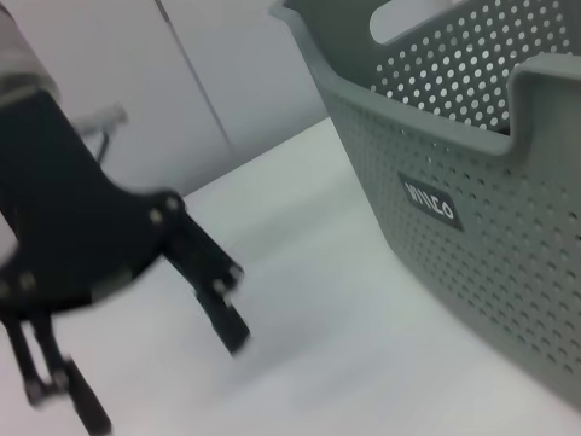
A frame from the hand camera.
Quick one: depth of the surface at (x=553, y=355), in meters? Roughly is fine. Leave out the unit.
0.31
What distance separates the surface at (x=395, y=121) from the camera, in meters? Roughly is fine. Leave out the unit.
0.31
Is the gap between the camera and the surface at (x=118, y=36) smaller than 2 m?
Yes
Is the camera closer to the surface at (x=70, y=93) than to the surface at (x=540, y=25)?
No
How much is the distance from the surface at (x=360, y=141) to the surface at (x=118, y=36), in meters? Roughly is fine. Leave out the unit.
0.40
Tell me if the surface at (x=240, y=362) is beyond 1 m from the camera.
No
